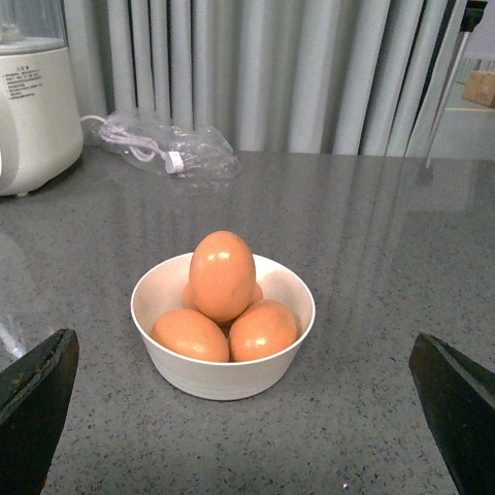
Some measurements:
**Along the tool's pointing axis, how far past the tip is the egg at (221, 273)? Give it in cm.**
13.4 cm

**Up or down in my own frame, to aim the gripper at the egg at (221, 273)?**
down

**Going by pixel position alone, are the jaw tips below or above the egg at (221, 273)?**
below

